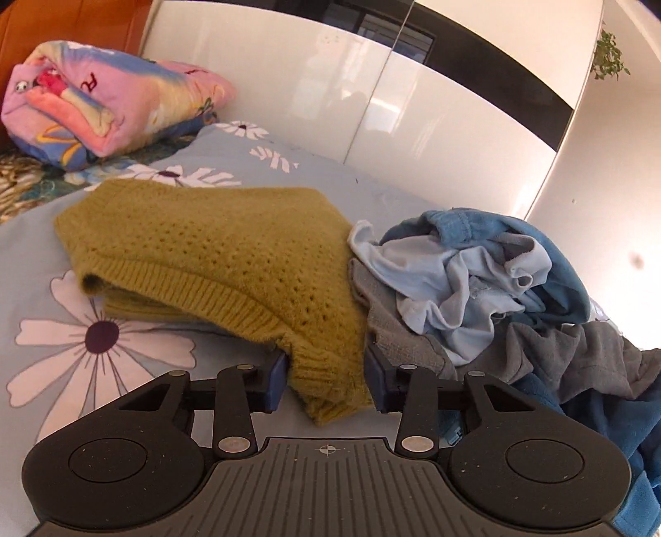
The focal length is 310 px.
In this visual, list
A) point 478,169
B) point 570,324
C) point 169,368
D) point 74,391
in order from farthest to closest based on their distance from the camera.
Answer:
1. point 478,169
2. point 570,324
3. point 169,368
4. point 74,391

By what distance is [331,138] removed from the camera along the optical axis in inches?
48.10

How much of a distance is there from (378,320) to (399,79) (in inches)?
51.01

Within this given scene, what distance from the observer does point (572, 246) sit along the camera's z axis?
82.05 inches

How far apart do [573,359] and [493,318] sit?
0.10 m

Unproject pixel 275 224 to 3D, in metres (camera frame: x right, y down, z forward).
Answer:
(-0.040, -0.046, 0.235)

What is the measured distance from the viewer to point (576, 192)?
208.6 cm

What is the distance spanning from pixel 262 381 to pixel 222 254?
0.10 meters

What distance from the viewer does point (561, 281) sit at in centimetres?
20.0

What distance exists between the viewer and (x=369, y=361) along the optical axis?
0.434ft

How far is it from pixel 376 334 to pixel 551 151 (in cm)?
171.0

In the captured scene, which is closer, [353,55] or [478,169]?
[353,55]

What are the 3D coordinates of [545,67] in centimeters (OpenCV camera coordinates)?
(108.6, -107.8, 95.5)

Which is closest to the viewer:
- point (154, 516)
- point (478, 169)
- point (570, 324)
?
point (154, 516)

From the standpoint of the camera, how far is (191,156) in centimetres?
51.4

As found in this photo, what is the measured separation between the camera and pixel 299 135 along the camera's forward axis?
120.9 cm

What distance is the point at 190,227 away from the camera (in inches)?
7.47

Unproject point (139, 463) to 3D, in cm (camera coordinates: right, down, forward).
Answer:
(-3.9, 3.8, 4.8)

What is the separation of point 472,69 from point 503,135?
0.35 m

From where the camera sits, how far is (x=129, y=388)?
0.14 metres

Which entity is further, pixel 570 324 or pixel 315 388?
pixel 570 324

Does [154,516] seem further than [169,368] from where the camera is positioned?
No

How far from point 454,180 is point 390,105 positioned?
464 mm
